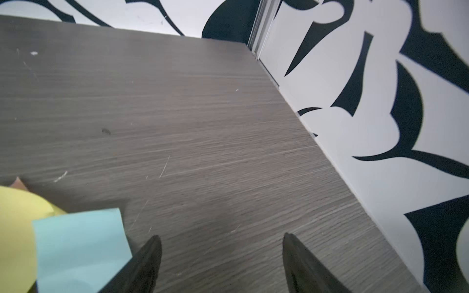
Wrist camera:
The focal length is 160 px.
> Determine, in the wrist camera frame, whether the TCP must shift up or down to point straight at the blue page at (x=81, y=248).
down
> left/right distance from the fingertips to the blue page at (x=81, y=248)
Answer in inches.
4.6 to the left
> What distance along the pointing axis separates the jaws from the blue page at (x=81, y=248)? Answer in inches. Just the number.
0.8
